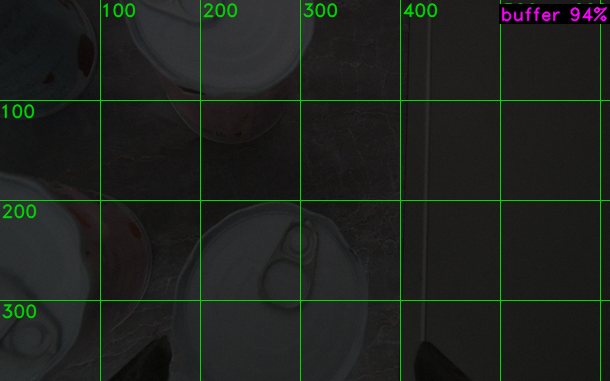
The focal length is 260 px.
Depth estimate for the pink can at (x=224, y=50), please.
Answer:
Approximately 105 mm.
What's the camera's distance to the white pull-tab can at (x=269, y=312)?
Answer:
The depth is 98 mm.
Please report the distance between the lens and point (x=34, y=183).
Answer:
Its depth is about 83 mm.
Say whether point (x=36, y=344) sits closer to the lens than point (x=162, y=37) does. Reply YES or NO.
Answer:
YES
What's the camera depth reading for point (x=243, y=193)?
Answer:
It's roughly 159 mm from the lens.
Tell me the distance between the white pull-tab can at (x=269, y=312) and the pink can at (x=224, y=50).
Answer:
approx 97 mm
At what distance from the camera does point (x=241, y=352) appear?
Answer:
Depth: 94 mm.
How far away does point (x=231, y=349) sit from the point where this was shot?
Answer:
Close to 93 mm.
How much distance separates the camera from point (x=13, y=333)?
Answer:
Close to 77 mm.
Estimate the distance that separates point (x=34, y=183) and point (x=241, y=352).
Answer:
I'd say 89 mm.
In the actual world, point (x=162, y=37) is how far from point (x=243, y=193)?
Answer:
About 83 mm apart.
